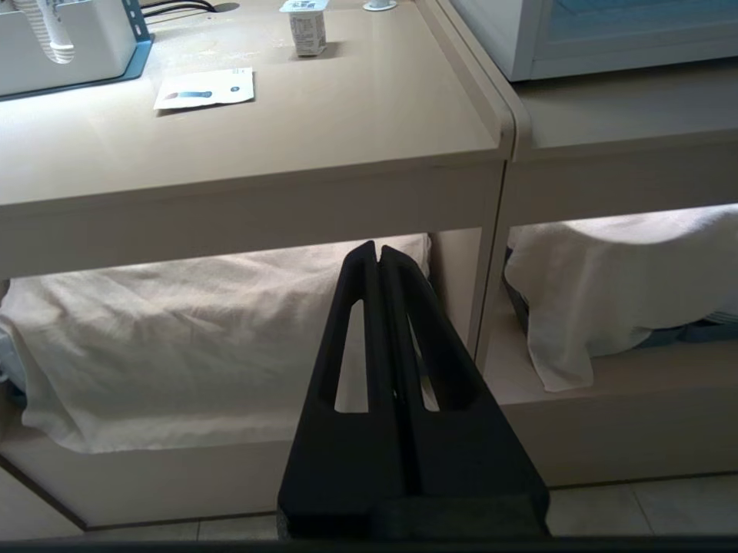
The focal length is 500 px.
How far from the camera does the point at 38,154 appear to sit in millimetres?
548

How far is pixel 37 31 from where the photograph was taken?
63.9 cm

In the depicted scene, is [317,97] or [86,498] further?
[86,498]

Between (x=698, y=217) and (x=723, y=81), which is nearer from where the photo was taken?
(x=723, y=81)

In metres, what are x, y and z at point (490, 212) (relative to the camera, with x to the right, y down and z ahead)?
(0.133, -0.071, 0.562)

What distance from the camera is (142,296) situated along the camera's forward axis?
817 mm

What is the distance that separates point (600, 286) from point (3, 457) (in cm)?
106.3

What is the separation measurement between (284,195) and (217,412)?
1.645 ft

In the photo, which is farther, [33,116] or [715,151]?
[33,116]

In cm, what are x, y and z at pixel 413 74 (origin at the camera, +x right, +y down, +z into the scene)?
(5.5, -25.5, 63.4)

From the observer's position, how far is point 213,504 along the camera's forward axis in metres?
1.054

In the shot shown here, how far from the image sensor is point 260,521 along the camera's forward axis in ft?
3.644

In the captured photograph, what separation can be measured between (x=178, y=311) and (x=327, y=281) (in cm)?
25.4

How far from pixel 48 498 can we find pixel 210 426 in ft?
1.393

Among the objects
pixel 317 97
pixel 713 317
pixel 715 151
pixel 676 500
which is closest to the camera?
pixel 715 151

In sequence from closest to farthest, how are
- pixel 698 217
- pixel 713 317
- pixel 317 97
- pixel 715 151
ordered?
pixel 715 151, pixel 317 97, pixel 698 217, pixel 713 317

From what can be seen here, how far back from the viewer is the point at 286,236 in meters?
0.550

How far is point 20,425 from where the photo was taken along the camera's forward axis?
2.768ft

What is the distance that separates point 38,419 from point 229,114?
0.656 metres

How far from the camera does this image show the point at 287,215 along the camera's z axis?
52.6 centimetres

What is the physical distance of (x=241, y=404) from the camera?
2.785 feet

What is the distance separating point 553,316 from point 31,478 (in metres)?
1.012

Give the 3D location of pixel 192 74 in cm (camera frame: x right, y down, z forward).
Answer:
(-24.1, -27.5, 66.4)
